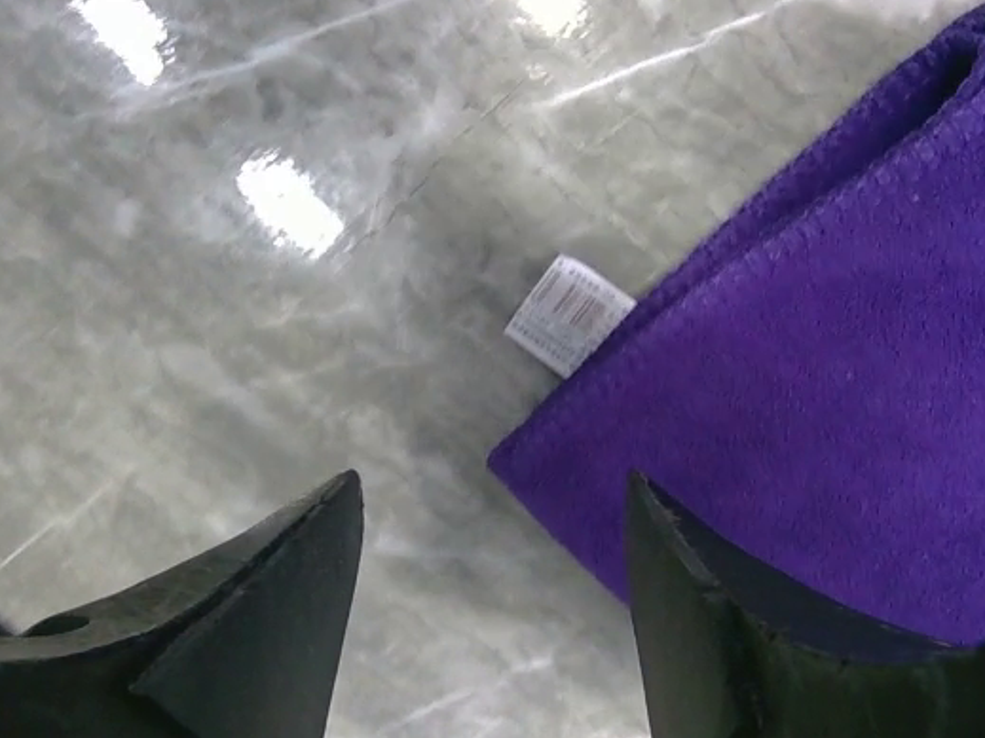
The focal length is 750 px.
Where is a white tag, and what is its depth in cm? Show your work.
Location: (574, 308)
Endpoints: (538, 357), (600, 275)
Apparent span = sqrt((600 - 538)^2 + (357 - 275)^2) = 103 px
Real span: about 2.3 cm
Depth = focal length * real span / apparent span = 750 * 2.3 / 103 = 16.7 cm
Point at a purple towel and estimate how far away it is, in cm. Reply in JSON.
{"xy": [862, 384], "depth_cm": 16.2}
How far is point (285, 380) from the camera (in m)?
0.17
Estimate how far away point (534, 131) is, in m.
0.16
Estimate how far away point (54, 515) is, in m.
0.18
